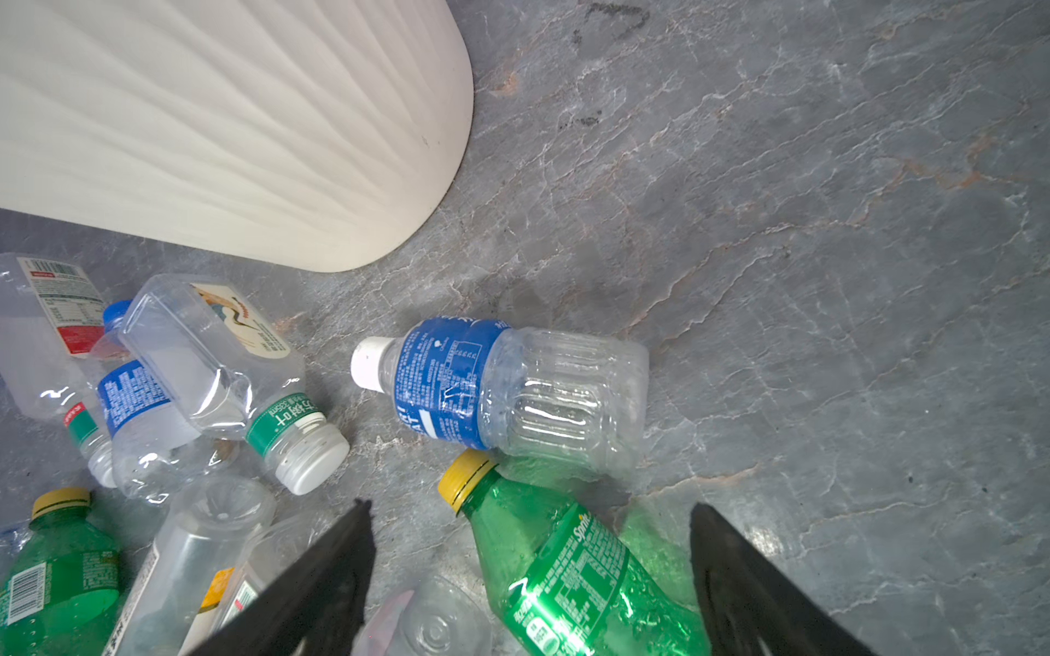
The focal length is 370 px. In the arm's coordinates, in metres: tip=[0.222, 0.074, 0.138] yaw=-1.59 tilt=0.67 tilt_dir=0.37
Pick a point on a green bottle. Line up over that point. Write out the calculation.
Green bottle: at (574, 595)
Spot straight below the gripper: (575, 461)
Error right in the picture ≈ -0.001 m
Error up in the picture ≈ -0.049 m
Picture right, in the arm's axes = (cos(yaw), sin(yaw)) = (cos(-1.59), sin(-1.59)) = (-0.019, -1.000)
Picture up, in the arm's axes = (-sin(yaw), cos(yaw)) = (1.000, -0.019)
Move = error right × picture right + error up × picture up = -0.001 × (-0.019, -1.000) + (-0.049) × (1.000, -0.019) = (-0.049, 0.002) m
New position = tip + move = (0.222, 0.074) + (-0.049, 0.002) = (0.173, 0.076) m
Length of the move = √((-0.049)² + 0.002²) = 0.049 m
Lined up to begin with (within 0.02 m)? 0.049 ≥ 0.02, so no
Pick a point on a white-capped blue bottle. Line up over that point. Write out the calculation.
White-capped blue bottle: at (486, 386)
Spot straight below the gripper: (575, 461)
Error right in the picture ≈ -0.039 m
Error up in the picture ≈ 0.031 m
Picture right, in the arm's axes = (cos(yaw), sin(yaw)) = (cos(-1.59), sin(-1.59)) = (-0.019, -1.000)
Picture up, in the arm's axes = (-sin(yaw), cos(yaw)) = (1.000, -0.019)
Move = error right × picture right + error up × picture up = -0.039 × (-0.019, -1.000) + 0.031 × (1.000, -0.019) = (0.032, 0.038) m
New position = tip + move = (0.222, 0.074) + (0.032, 0.038) = (0.254, 0.112) m
Length of the move = √(0.032² + 0.038²) = 0.050 m
Lined up to begin with (within 0.02 m)? 0.050 ≥ 0.02, so no
